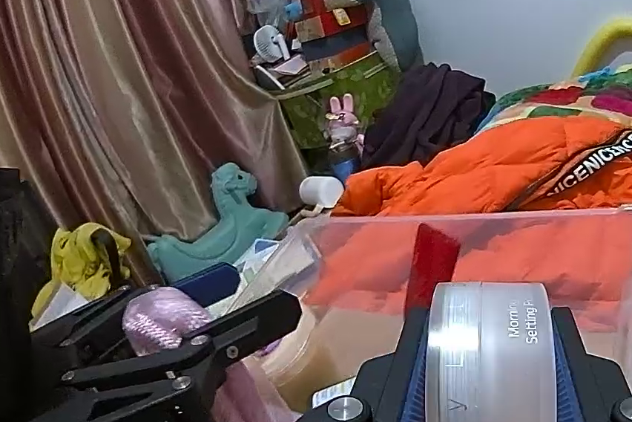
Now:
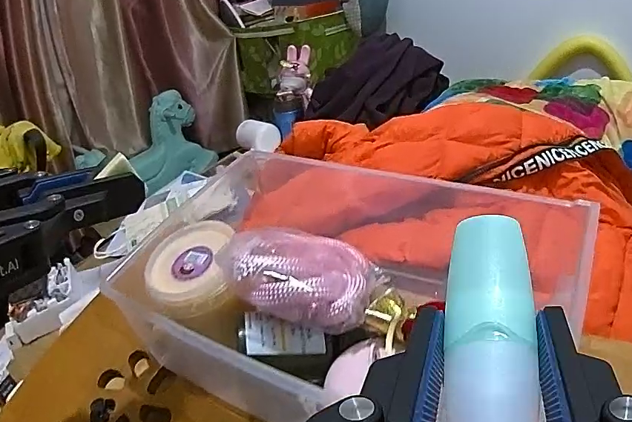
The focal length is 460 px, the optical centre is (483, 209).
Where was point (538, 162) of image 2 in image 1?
[587, 167]
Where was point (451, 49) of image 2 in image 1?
[491, 64]
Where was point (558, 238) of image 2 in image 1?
[619, 242]
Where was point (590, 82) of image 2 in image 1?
[631, 66]
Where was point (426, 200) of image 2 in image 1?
[484, 230]
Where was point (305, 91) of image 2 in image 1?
[357, 138]
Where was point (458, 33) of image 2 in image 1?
[493, 47]
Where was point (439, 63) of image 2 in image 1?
[481, 82]
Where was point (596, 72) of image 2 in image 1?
out of view
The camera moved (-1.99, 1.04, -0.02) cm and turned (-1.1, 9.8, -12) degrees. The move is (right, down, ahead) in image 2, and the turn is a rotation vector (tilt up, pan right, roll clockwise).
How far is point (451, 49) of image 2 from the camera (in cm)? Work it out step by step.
Same point in image 1: (491, 64)
Lens distortion: too large to triangulate
Estimated depth ≈ 185.2 cm
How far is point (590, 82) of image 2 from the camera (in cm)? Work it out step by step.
Same point in image 1: (631, 66)
Lens distortion: too large to triangulate
Estimated depth ≈ 107.7 cm
